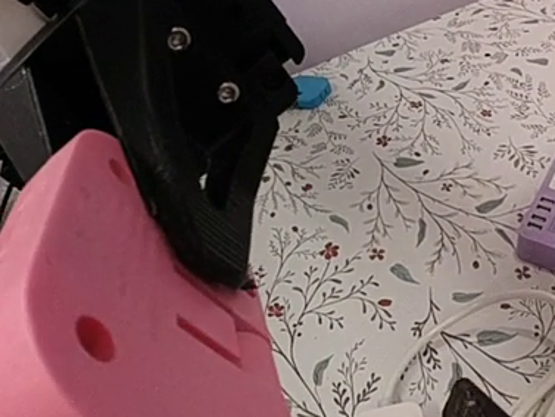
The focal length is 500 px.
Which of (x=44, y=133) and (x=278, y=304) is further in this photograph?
(x=278, y=304)

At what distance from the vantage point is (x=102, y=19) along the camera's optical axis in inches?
4.20

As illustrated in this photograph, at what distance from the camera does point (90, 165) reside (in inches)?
2.94

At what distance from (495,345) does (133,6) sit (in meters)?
0.351

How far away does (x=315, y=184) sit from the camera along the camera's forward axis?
0.545 meters

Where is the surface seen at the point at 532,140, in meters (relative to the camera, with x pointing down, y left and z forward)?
(-0.067, -0.271, 0.485)

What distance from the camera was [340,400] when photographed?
36.3 cm

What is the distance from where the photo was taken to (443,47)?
66.4 cm

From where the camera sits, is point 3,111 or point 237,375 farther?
point 3,111

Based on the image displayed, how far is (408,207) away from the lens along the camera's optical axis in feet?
1.574

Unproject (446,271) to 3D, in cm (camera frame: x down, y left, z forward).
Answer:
(5.6, -14.4, 41.3)

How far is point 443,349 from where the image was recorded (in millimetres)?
364

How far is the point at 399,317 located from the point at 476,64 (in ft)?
1.278

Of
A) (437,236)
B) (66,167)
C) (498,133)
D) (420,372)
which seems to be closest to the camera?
(66,167)

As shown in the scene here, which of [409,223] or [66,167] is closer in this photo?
[66,167]

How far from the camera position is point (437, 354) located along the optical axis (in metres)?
0.363

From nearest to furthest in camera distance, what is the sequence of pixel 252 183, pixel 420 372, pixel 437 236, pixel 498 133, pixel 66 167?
pixel 66 167 < pixel 252 183 < pixel 420 372 < pixel 437 236 < pixel 498 133

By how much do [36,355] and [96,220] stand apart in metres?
0.028

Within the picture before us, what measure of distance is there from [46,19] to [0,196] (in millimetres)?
718

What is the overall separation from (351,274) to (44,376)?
416 mm

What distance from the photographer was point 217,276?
8.5cm

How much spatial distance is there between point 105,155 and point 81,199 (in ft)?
0.059

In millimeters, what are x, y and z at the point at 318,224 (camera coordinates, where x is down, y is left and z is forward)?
(16, -41, 501)
